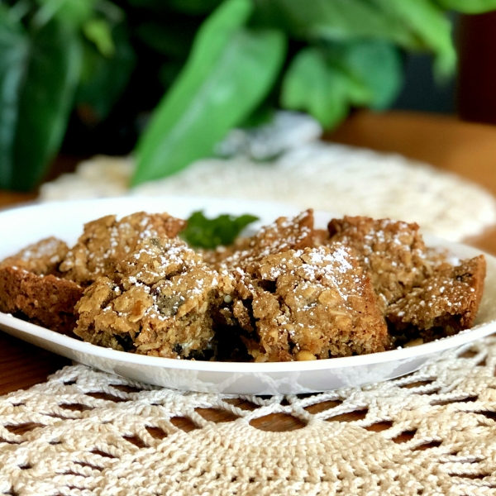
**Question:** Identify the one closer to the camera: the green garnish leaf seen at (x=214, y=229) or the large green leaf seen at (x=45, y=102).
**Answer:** the green garnish leaf

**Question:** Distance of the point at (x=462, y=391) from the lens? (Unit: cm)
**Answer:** 37.7 cm

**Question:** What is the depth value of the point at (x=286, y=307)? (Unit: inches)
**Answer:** 14.5 in

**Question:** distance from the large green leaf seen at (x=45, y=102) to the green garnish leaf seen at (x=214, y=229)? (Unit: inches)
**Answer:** 8.0 in

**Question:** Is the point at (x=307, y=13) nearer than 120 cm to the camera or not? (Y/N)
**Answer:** Y

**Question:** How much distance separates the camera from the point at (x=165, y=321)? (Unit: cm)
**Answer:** 36.2 cm

